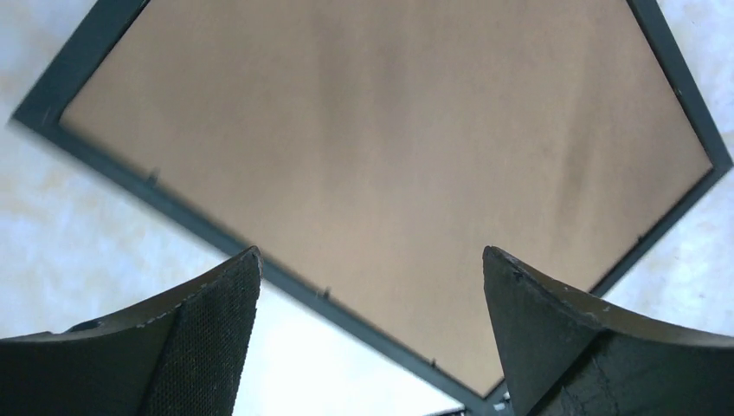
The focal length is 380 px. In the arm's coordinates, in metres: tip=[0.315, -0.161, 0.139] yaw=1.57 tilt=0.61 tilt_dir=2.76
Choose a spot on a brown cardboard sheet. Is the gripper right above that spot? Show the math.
Brown cardboard sheet: at (390, 133)
Going straight down, the gripper lands at: (328, 183)
Offset right in the picture ≈ 0.044 m
Offset up in the picture ≈ 0.034 m
Picture right, in the arm's axes = (cos(yaw), sin(yaw)) = (cos(1.57), sin(1.57)) = (0.001, 1.000)
Picture up, in the arm's axes = (-sin(yaw), cos(yaw)) = (-1.000, 0.001)
Move = offset right × picture right + offset up × picture up = 0.044 × (0.001, 1.000) + 0.034 × (-1.000, 0.001) = (-0.034, 0.044) m
Target = tip + move = (0.315, -0.161) + (-0.034, 0.044) = (0.281, -0.117) m
Length of the move = √((-0.034)² + 0.044²) = 0.056 m
Lined up (within 0.02 m)? 0.056 ≥ 0.02, so no
